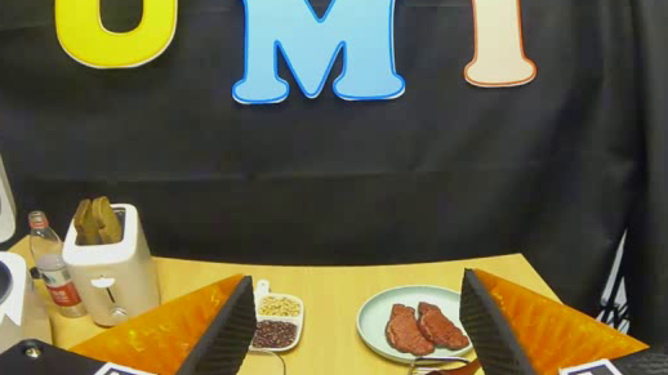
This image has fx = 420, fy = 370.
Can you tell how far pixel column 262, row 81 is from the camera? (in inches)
31.4 in
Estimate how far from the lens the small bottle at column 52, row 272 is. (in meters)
0.538 m
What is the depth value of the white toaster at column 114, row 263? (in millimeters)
537 mm
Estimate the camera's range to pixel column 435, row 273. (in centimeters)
79.4 cm
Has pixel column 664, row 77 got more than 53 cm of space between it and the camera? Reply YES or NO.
YES
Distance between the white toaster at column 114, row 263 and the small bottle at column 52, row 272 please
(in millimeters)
132 mm
